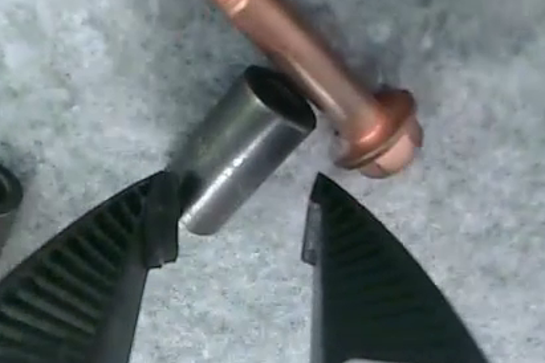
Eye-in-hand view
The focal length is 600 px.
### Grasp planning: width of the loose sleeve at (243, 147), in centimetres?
1.6 centimetres.

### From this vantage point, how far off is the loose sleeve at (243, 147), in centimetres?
11.0 centimetres.

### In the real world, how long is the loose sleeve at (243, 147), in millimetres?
32 millimetres.

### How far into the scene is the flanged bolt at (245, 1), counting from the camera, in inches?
4.3 inches.

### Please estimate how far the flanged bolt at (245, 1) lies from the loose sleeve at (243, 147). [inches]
1.1 inches.

